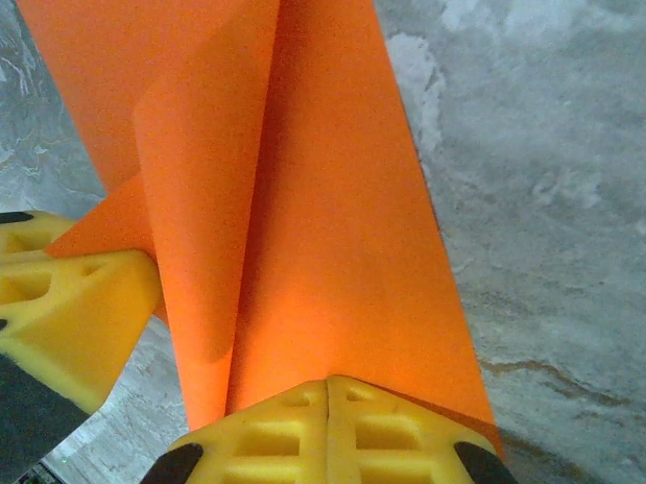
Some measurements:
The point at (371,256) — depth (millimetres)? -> Somewhere near 73 millimetres.
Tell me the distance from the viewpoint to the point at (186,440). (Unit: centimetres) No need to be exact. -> Maybe 7 centimetres.
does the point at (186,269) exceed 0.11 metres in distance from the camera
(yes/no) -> No
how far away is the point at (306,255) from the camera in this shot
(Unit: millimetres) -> Close to 82 millimetres.
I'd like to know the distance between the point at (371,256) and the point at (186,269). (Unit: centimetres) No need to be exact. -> Just about 4 centimetres.
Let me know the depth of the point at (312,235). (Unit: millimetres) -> Close to 79 millimetres.
